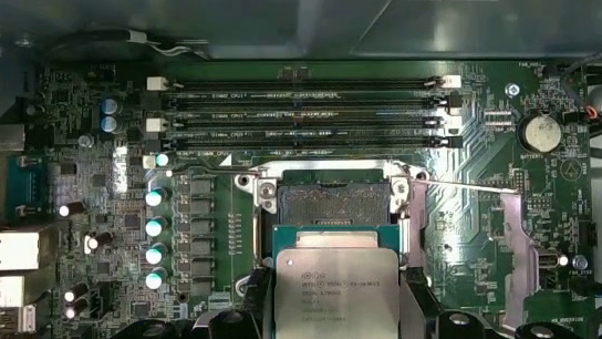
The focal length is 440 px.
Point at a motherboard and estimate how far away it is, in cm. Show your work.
Location: (151, 201)
Edges: (5, 213), (589, 191)
Span in the image = √((589 − 5)² + (213 − 191)²) = 584 px
Physical span ≈ 30.6 cm
Depth = focal length × physical span ÷ span in the image = 440 × 30.6 ÷ 584 = 23.1 cm
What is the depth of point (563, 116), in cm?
24.2
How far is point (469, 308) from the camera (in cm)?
23.5
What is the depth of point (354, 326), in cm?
15.1
